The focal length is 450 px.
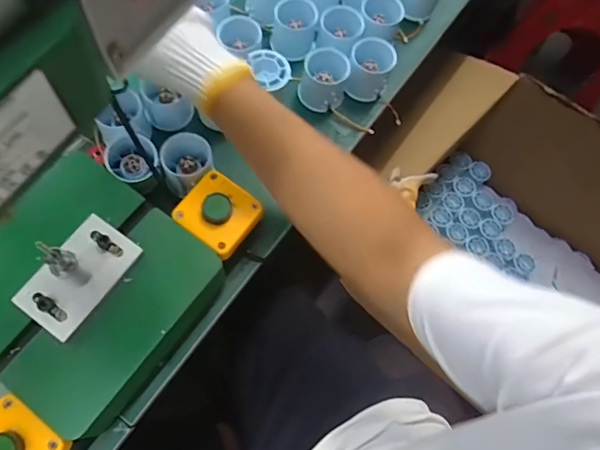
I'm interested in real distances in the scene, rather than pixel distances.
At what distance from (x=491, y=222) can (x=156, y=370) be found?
1.030 metres

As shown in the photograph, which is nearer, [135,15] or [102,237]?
[135,15]

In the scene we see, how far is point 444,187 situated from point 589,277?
0.426 m

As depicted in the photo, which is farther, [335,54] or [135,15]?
[335,54]

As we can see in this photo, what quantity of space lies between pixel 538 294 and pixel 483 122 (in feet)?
3.561

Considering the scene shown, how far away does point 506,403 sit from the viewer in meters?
0.281

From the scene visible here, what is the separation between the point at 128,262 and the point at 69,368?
0.098m

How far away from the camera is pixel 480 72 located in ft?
3.324

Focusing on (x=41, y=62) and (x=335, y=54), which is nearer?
(x=41, y=62)

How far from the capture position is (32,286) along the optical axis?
1.228 feet

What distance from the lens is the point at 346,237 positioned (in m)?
0.414

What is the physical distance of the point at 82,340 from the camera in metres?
0.366

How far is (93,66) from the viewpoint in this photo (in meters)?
0.161

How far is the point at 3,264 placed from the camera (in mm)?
395

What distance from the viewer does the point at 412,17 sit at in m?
0.635

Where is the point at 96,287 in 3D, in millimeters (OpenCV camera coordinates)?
(-177, 54, 382)

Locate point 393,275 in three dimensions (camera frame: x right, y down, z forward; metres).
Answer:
(0.082, 0.044, 0.407)

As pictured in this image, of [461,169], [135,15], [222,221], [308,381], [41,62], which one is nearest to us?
[41,62]

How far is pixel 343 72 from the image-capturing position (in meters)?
0.536

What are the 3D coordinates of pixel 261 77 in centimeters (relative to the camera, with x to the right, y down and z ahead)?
(-4.4, -16.6, 51.2)

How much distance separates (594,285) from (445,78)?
0.656m

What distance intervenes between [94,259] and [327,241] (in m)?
0.208

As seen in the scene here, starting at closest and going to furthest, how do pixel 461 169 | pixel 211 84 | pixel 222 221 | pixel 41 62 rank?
pixel 41 62 < pixel 211 84 < pixel 222 221 < pixel 461 169
